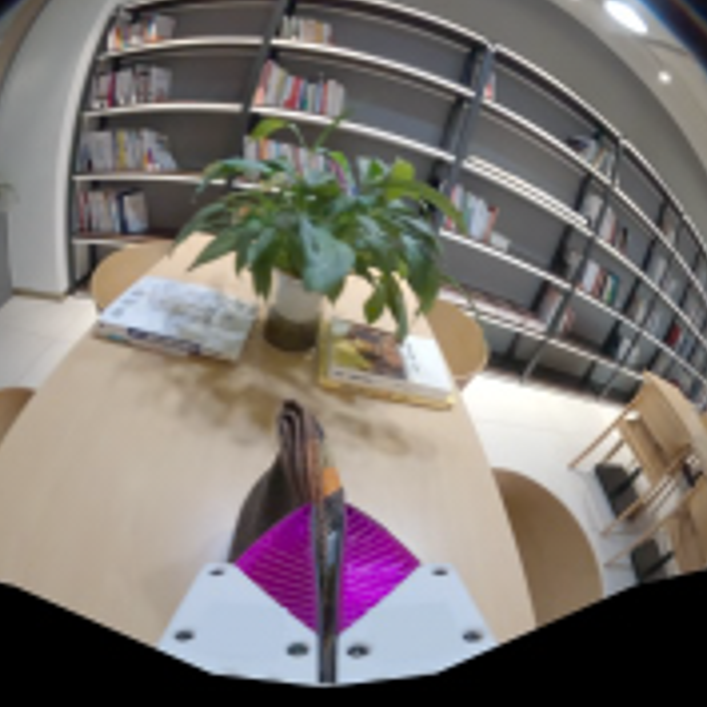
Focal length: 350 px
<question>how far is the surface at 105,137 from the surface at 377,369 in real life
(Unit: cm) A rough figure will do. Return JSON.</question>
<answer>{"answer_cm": 207}</answer>
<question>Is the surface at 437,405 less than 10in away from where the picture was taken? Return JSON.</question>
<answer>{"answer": false}</answer>
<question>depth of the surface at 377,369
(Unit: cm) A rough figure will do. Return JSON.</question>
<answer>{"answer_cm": 55}</answer>
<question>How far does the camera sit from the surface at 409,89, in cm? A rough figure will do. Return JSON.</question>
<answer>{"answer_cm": 151}</answer>
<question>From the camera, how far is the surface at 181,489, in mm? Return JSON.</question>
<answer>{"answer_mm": 321}</answer>
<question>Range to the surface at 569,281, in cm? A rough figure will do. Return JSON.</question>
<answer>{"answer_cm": 197}</answer>
